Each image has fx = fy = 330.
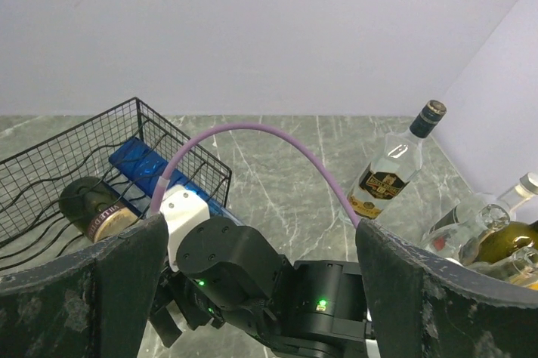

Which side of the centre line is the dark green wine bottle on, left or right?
Left
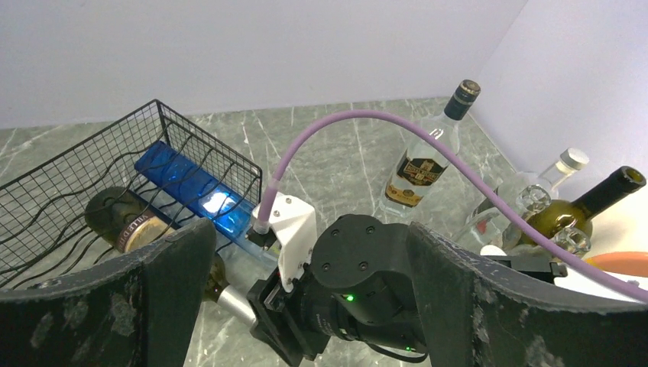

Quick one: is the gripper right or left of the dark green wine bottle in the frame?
Left
